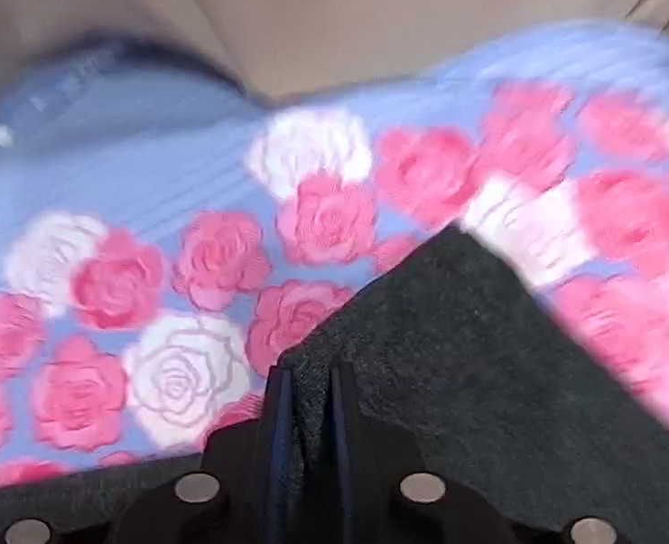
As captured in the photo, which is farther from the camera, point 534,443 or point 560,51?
point 560,51

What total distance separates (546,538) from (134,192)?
0.547ft

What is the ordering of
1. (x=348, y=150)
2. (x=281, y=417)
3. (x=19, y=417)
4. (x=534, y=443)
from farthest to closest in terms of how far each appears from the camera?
(x=348, y=150) > (x=19, y=417) > (x=534, y=443) > (x=281, y=417)

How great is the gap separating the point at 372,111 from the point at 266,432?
0.421 ft

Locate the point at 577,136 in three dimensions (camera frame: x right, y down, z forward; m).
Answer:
(0.085, -0.046, 0.176)

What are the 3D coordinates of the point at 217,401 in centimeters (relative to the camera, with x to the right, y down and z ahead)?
(-3.2, 3.6, 15.0)

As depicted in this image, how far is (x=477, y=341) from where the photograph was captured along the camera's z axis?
0.469 feet

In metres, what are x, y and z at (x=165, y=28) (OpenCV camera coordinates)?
(-0.058, -0.083, 0.171)

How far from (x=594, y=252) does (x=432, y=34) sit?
0.091 meters

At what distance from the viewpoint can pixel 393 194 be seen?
0.570ft

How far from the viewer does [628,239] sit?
0.515ft

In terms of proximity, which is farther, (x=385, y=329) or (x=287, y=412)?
(x=385, y=329)

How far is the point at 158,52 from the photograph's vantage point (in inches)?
8.42

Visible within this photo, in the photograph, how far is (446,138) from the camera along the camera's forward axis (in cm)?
18.1

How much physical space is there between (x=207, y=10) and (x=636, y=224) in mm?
151

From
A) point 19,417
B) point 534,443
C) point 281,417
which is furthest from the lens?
point 19,417

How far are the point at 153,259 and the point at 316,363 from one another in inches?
2.68

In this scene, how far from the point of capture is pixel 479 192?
6.72 inches

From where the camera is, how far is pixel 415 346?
14.2 centimetres

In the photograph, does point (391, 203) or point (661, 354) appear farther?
point (391, 203)

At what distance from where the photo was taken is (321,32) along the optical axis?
0.539 feet

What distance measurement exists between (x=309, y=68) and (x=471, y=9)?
0.061m

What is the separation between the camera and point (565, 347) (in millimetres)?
141
